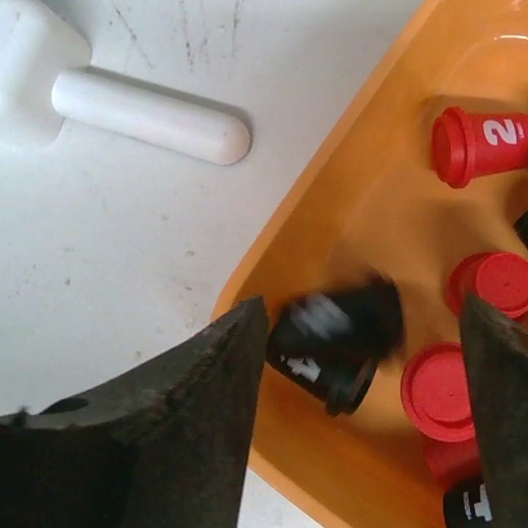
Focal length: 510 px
(1) To grasp the white plastic handled block at pixel (x=152, y=122), what opening width is needed?
Solution: 2.5 centimeters.
(2) Estimate the distance from the camera to the white plastic handled block at pixel (x=152, y=122).
Solution: 24.7 centimeters.
(3) The white plastic handled block at pixel (x=152, y=122) — real length?
Solution: 10.4 centimeters.
(4) What's the distance to the shallow orange plastic storage basket at pixel (x=350, y=168) from the camera position?
Solution: 21.2 centimeters.
